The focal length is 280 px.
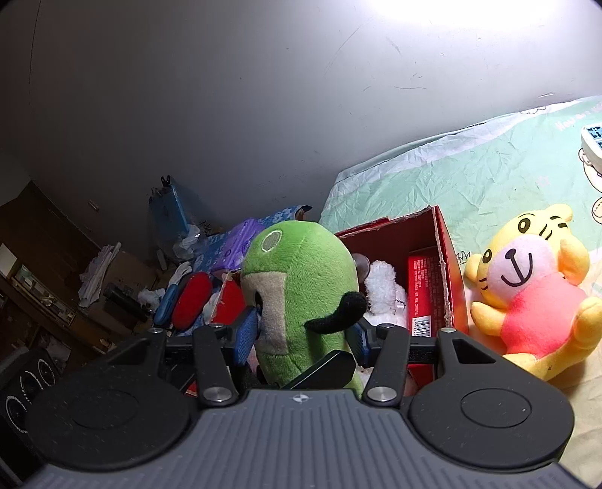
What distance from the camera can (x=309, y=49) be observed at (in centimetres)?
45.8

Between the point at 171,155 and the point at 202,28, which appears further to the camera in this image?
the point at 171,155

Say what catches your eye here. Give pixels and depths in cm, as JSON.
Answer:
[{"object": "green plush toy", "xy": [301, 293], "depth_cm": 12.2}, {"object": "red box", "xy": [444, 241], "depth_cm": 20.6}]

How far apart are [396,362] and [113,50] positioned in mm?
949

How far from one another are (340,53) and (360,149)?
229mm

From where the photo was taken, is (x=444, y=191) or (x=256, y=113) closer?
(x=444, y=191)

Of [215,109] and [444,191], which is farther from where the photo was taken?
[215,109]

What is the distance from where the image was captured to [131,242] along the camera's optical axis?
153.0 cm

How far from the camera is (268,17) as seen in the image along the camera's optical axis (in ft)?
1.37

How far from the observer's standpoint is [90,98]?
27.55 inches

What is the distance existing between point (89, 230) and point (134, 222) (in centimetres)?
90.8

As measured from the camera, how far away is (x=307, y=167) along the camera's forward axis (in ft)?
2.30

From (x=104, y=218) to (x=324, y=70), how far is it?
1606 millimetres

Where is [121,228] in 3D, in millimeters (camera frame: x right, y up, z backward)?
(-1083, 95, -1437)

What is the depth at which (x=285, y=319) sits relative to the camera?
0.12m

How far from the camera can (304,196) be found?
2.598ft

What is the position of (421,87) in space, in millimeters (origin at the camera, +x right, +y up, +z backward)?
(231, 303, -444)

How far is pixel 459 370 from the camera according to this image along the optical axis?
0.06 meters
